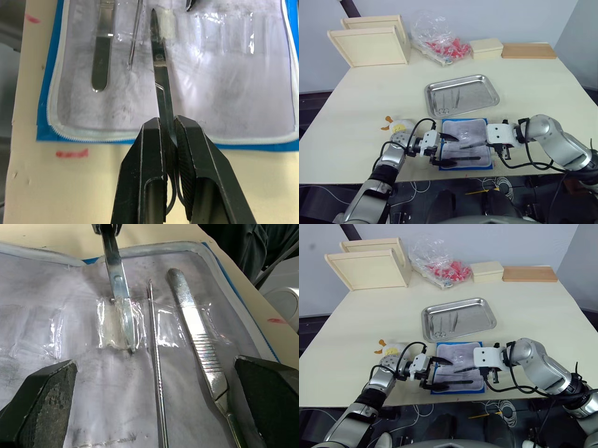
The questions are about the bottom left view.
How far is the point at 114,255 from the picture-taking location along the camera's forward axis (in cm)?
14.1

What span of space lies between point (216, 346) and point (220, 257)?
0.086m

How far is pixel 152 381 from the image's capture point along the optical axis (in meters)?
0.100

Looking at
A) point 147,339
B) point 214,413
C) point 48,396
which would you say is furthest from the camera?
point 147,339

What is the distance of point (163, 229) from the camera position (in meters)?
0.205

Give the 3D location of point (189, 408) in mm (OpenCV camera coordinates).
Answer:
(16, 28, 93)

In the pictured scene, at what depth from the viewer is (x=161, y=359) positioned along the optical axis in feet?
0.351

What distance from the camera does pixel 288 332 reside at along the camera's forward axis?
11.8 cm

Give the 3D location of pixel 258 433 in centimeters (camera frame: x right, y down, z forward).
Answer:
(3.9, 3.5, 8.6)

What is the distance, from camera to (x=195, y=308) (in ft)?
0.426

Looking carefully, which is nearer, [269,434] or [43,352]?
[269,434]

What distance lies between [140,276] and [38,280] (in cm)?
6.5

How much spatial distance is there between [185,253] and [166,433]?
128 mm

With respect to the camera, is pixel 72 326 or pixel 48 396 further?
pixel 72 326

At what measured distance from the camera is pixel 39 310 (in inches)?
4.86

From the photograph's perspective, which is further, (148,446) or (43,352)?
(43,352)

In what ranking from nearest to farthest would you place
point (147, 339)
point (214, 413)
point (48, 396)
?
point (48, 396)
point (214, 413)
point (147, 339)

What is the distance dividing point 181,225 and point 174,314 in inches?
4.85

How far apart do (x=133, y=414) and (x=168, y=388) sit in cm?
1.8

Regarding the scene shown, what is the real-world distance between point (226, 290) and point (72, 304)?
8.8 cm

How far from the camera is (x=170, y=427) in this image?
0.287 feet

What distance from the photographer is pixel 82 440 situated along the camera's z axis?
8.3 centimetres

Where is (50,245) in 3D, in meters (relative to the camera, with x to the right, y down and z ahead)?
(-0.079, -0.072, 0.181)
